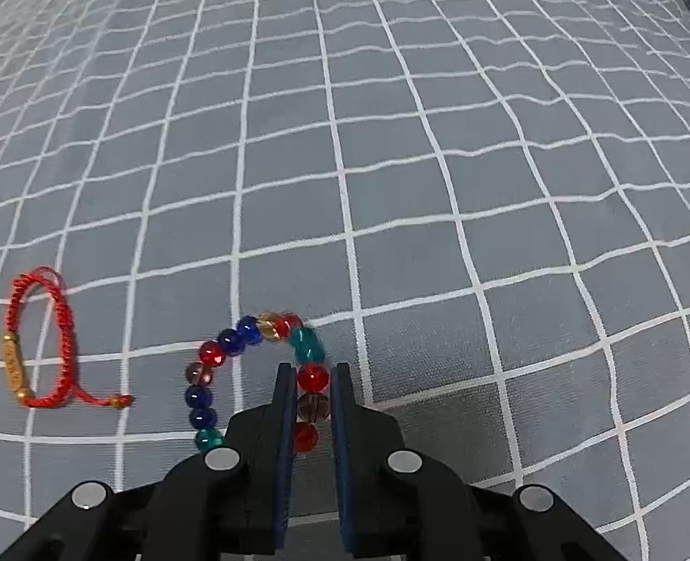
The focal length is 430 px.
Tell me whether pixel [32, 386] is closer to the camera than pixel [349, 455]. -> No.
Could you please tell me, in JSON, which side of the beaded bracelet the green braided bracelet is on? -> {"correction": "The braided bracelet is red, not green.", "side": "left"}
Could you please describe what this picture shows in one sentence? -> A dark two-fingered gripper is positioned over a multicoloured beaded bracelet, with a red braided bracelet to its left, on a grey cloth with a white grid pattern.
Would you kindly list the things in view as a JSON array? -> ["beaded bracelet", "red braided bracelet", "grey cloth with white grid lines", "black gripper"]
distance from camera to the gold bar at pixel [13, 361]? No need to be exact. -> 6 in.
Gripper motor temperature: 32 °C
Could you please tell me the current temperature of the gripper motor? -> The gripper motor temperature is 32 °C.
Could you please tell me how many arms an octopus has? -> An octopus has eight arms.
